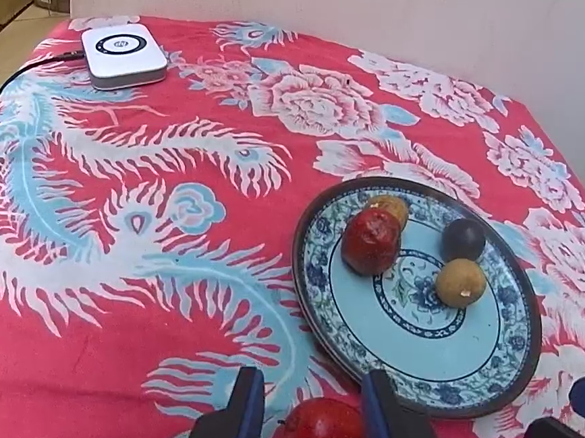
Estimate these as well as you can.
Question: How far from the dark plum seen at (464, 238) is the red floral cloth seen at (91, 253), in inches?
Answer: Roughly 7.8 inches

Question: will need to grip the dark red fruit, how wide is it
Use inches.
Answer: Roughly 1.1 inches

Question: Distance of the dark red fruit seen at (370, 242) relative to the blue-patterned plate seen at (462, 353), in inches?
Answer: Roughly 2.9 inches

